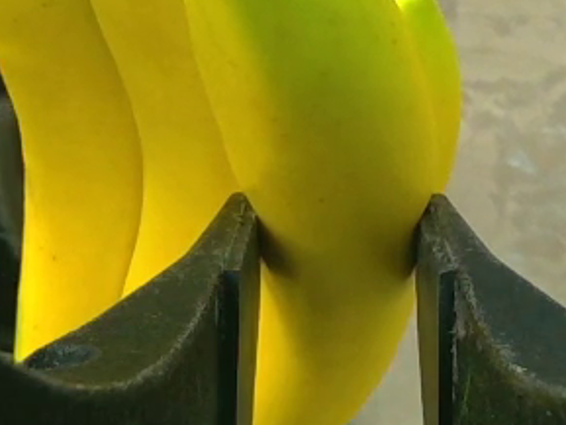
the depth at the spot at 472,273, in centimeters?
10.2 cm
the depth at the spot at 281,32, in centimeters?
10.1 cm
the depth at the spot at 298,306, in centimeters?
14.4 cm
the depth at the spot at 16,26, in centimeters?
14.2 cm
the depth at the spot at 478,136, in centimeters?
50.7 cm
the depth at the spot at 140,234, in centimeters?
16.6 cm
